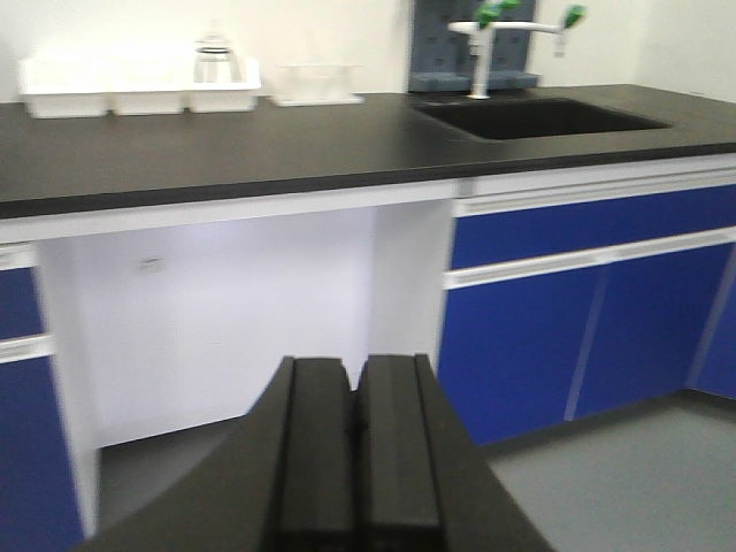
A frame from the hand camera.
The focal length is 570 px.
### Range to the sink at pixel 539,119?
It's 1.596 metres away.

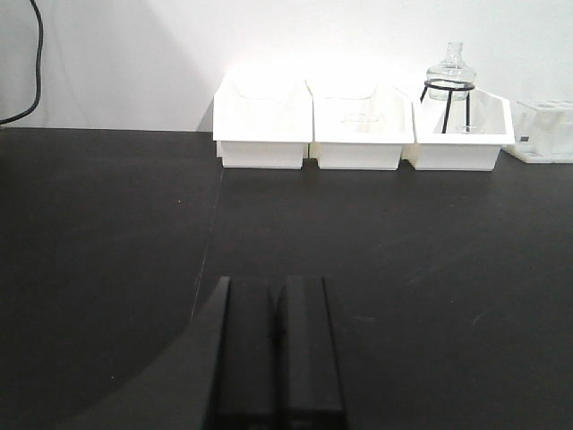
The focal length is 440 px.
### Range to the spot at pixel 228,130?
It's 0.674 metres away.

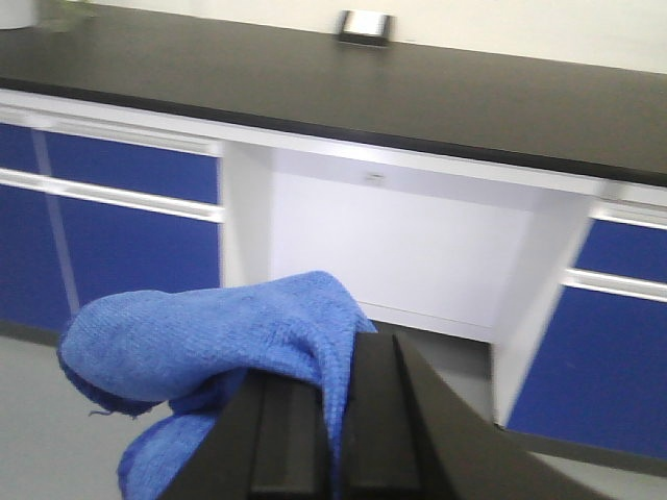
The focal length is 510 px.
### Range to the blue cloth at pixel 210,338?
It's 0.111 metres away.

